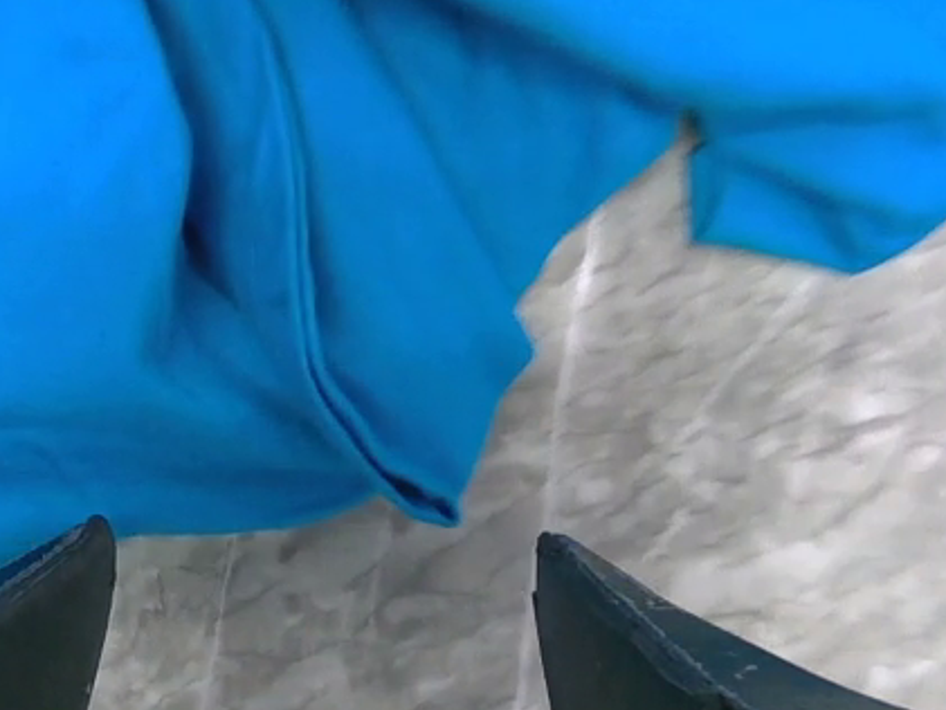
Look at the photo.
The remaining forward travel before the fingers are even with the blue hem at (416,488) is 30 millimetres.
To reach the blue hem at (416,488), the hand has to go right.
